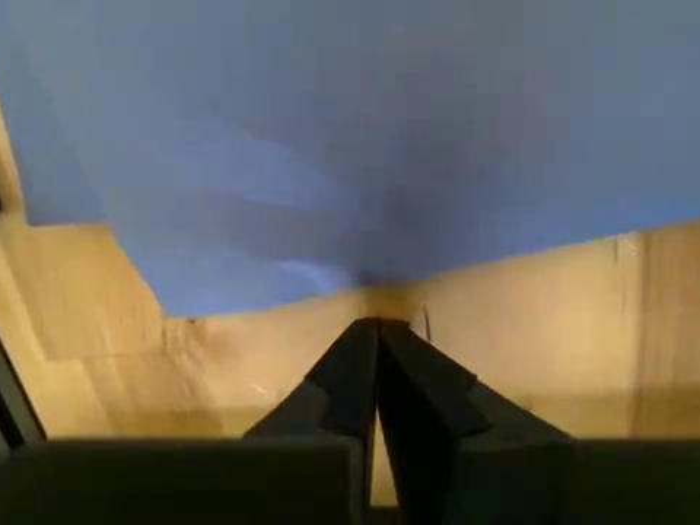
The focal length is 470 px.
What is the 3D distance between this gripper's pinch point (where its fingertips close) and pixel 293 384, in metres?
0.022

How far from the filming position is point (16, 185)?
0.101 meters

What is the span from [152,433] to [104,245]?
5.2 centimetres

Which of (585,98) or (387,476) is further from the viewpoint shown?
(387,476)

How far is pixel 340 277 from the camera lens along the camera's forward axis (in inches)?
3.93

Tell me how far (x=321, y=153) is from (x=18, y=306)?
8.6 centimetres

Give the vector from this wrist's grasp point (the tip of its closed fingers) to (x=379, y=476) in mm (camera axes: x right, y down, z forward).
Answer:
(1, 37, 14)

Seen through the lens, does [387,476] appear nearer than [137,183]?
No

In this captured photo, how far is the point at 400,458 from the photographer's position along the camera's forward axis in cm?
8.4

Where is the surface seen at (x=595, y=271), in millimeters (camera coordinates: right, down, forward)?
(48, 2, 93)

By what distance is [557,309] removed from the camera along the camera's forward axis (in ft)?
0.318

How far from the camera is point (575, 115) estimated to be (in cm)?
8.3

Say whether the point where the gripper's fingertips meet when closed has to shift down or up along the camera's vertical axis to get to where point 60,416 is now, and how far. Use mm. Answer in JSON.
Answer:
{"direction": "down", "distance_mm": 22}

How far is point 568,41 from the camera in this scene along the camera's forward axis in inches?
3.12

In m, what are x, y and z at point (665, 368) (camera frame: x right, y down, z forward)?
(0.065, 0.022, 0.099)

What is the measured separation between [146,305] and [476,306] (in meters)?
0.074

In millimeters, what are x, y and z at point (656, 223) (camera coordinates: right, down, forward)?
(56, -7, 88)

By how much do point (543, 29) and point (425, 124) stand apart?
0.078 ft

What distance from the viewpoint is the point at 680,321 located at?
0.095 meters

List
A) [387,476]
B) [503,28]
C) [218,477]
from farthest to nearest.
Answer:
[387,476]
[503,28]
[218,477]

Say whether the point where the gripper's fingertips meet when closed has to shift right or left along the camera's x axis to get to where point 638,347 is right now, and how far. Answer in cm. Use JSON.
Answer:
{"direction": "right", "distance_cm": 5.2}

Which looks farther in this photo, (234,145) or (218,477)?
(234,145)

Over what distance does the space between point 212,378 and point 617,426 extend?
0.305ft

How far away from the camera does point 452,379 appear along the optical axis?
0.241ft

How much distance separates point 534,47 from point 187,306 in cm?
8.6

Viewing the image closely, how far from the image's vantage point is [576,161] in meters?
0.086

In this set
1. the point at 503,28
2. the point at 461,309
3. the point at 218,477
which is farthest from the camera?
the point at 461,309
